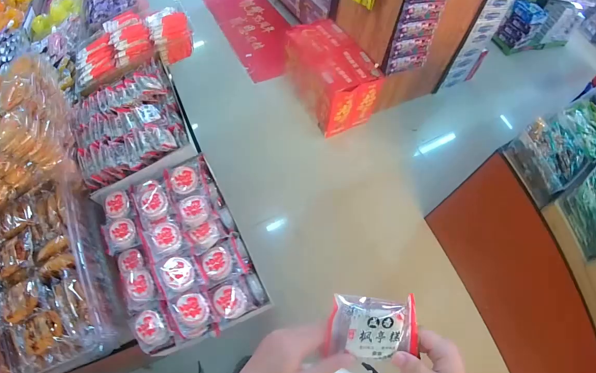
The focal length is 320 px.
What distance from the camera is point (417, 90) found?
191.5 cm

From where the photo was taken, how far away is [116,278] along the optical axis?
552 millimetres

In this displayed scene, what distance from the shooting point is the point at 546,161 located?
0.83 m

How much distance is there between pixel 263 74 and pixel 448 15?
4.156 ft

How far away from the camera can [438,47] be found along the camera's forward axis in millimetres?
1689

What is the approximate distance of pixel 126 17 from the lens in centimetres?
82.2

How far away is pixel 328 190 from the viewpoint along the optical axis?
2336 millimetres

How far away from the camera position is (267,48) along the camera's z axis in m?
2.19

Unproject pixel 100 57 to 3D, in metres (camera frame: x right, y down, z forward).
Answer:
(-0.570, -0.382, 0.739)

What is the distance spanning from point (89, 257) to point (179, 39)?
62.9cm

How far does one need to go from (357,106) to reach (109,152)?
1372 mm

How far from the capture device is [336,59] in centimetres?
154.4

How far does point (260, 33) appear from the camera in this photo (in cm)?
226.7

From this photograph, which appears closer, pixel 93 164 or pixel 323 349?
pixel 323 349

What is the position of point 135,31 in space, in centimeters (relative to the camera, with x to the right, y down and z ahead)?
(-48.2, -46.7, 77.4)

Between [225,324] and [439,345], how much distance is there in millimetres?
386

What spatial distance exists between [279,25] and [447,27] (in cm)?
129.7

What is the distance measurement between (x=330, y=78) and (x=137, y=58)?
38.32 inches

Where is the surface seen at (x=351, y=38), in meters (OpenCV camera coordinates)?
(0.300, -0.865, 1.693)
